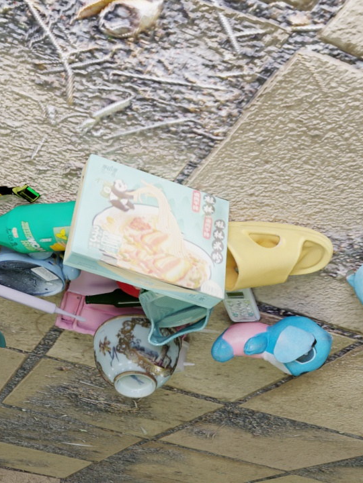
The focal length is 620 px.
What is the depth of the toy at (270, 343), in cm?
105.8
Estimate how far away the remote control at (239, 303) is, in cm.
100.0
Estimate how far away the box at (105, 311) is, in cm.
106.5
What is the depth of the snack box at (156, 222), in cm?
75.1
